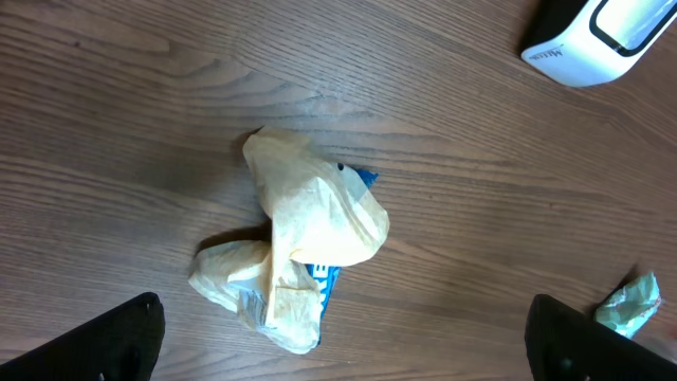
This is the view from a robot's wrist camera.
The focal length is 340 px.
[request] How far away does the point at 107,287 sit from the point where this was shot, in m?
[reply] 0.314 m
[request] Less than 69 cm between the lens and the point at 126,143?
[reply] yes
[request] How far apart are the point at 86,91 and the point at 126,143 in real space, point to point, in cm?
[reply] 4.8 cm
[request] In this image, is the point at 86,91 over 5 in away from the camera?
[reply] yes
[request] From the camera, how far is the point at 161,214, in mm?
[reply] 309 mm
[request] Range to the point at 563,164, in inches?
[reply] 16.4 in
